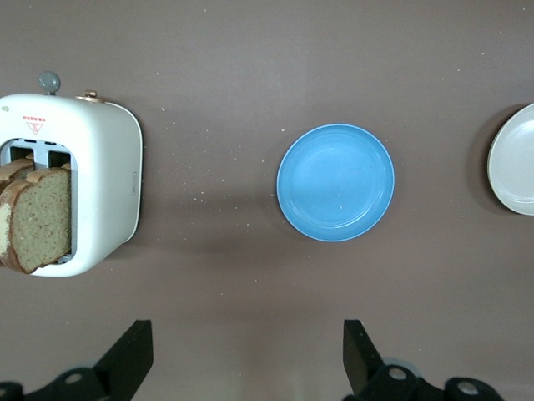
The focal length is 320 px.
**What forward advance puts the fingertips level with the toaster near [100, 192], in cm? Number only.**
23.7

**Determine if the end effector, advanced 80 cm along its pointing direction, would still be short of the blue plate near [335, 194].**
no

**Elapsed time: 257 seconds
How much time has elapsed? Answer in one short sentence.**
The elapsed time is 257 seconds.

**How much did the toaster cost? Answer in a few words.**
Can't tell from the photo.

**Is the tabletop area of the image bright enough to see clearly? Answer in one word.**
Yes

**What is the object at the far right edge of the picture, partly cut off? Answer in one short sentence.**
It is a round white plate.

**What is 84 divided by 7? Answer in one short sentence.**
84 divided by 7 is 12.

